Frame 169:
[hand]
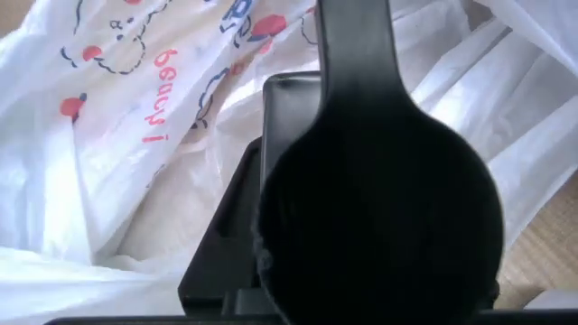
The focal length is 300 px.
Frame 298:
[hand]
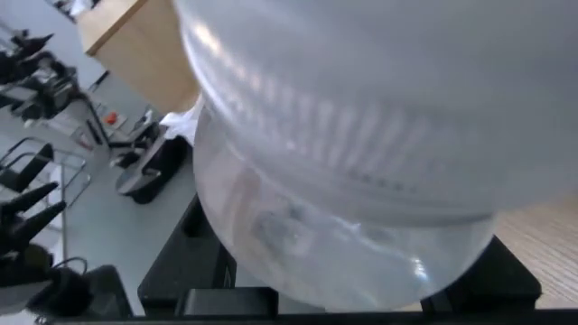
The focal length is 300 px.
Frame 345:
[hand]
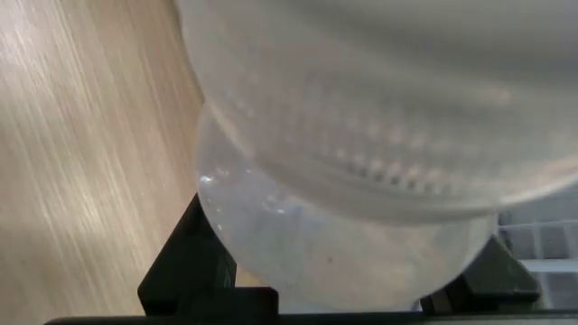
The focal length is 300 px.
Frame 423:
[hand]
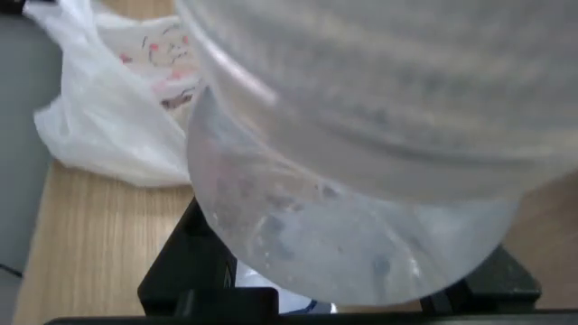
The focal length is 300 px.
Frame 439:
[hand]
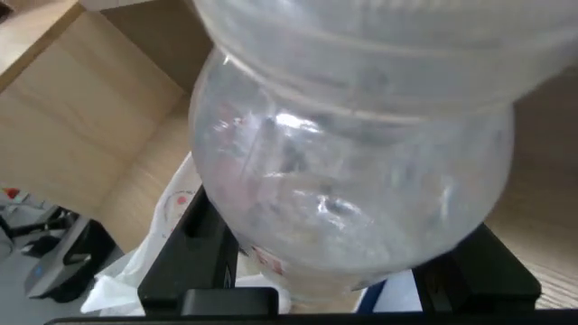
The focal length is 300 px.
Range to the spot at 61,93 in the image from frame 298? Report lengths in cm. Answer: 165.9 cm
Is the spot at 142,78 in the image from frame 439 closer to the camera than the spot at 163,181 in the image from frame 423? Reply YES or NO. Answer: NO
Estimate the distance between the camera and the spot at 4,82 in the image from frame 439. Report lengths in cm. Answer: 47.5 cm
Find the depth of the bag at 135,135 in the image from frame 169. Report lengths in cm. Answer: 18.3 cm
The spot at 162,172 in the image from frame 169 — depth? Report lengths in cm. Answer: 20.5 cm
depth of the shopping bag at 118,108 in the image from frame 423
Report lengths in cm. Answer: 26.3 cm
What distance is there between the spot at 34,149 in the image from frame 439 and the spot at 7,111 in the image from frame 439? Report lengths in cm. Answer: 7.4 cm
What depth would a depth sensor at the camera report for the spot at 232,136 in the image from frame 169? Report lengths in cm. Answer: 20.6 cm
